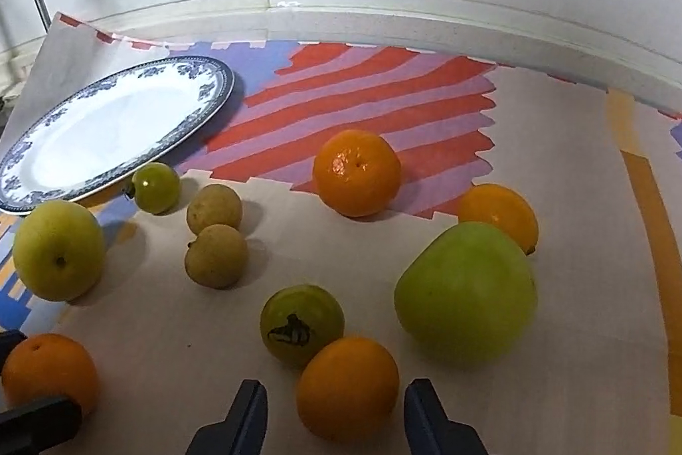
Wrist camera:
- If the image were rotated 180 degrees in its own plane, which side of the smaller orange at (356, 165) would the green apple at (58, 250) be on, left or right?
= right
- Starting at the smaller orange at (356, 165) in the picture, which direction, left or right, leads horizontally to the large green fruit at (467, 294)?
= right
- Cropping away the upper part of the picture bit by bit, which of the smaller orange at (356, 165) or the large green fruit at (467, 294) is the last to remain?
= the large green fruit
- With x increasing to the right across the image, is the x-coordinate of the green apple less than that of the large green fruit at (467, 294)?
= yes
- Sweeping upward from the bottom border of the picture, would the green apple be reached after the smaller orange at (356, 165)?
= no
